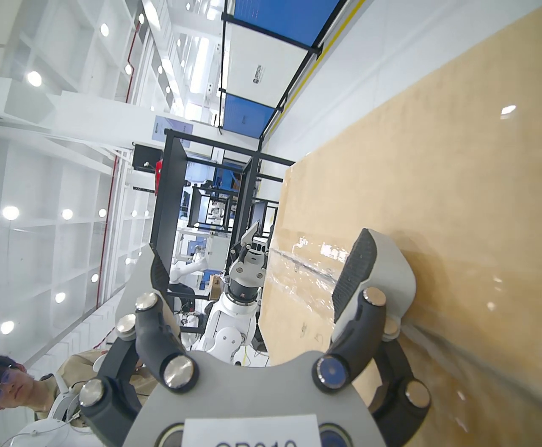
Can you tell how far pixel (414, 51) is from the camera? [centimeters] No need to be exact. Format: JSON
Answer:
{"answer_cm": 97}
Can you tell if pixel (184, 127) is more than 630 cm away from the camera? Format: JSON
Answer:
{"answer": false}
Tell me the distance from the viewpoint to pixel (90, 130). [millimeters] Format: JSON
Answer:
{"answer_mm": 3382}
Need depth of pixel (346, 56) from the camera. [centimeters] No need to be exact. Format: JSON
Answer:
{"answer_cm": 161}
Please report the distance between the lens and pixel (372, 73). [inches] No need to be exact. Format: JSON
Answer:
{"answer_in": 50}
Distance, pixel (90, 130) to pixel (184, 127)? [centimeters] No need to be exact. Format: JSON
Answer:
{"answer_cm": 162}
